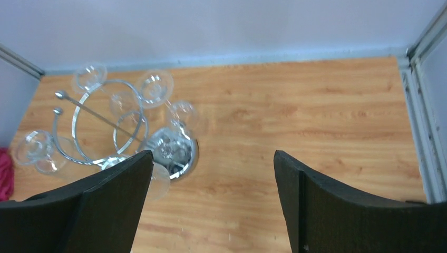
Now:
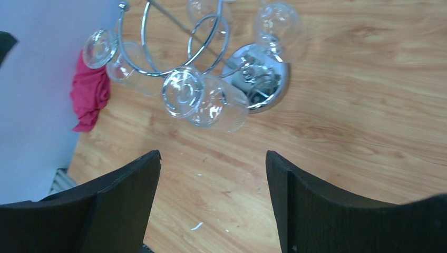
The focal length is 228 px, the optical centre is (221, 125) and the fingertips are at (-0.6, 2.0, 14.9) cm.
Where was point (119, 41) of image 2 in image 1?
[55, 139]
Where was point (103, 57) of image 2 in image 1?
[37, 154]
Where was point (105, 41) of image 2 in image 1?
[39, 141]
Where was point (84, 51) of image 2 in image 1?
[14, 151]
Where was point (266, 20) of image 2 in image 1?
[174, 113]
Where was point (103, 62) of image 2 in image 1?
[35, 159]
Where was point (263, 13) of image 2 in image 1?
[171, 109]
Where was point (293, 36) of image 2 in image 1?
[195, 121]
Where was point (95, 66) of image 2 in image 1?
[28, 163]
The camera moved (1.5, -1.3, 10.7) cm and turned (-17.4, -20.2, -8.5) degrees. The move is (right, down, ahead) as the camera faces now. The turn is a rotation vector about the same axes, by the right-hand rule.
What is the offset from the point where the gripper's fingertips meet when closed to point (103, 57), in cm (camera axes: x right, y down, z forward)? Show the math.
Same point in image 1: (37, 154)
Lens distortion: small
Without the rotation = (37, 154) rotated by (17.4, 20.2, 8.5) degrees = (144, 67)
Disparity in x = 144 - 103 = 41 px
Pixels from centre = 144 - 221 = -77 px
Depth = (focal length * move right - pixels from centre * move ahead) / disparity = (228 * 1.5 - (-77) * 10.7) / 41 = (342 - (-823.9)) / 41 = 1165.9 / 41 = 28.4 cm
Right of the camera = (x - centre x) * depth / focal length = (103 - 221) * 28.4 / 228 = -14.7 cm
Down from the camera = (y - centre y) * depth / focal length = (57 - 125) * 28.4 / 228 = -8.5 cm
Offset = (right, down, depth) - fingertips = (-14.7, -8.5, 28.4) - (-0.6, 2.0, 14.9) = (-14.1, -10.5, 13.5) cm
Would the fingertips close on that exact spot? no
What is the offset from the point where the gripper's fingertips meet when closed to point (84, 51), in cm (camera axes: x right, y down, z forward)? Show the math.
Same point in image 1: (14, 151)
Lens distortion: small
Without the rotation = (14, 151) rotated by (17.4, 20.2, 8.5) degrees = (129, 62)
Disparity in x = 129 - 84 = 45 px
Pixels from centre = 129 - 221 = -92 px
Depth = (focal length * move right - pixels from centre * move ahead) / disparity = (228 * 1.5 - (-92) * 10.7) / 45 = (342 - (-984.4)) / 45 = 1326.4 / 45 = 29.5 cm
Right of the camera: about -17.9 cm
Down from the camera: about -9.6 cm
Offset = (right, down, depth) - fingertips = (-17.9, -9.6, 29.5) - (-0.6, 2.0, 14.9) = (-17.3, -11.6, 14.6) cm
Would the fingertips close on that exact spot? no
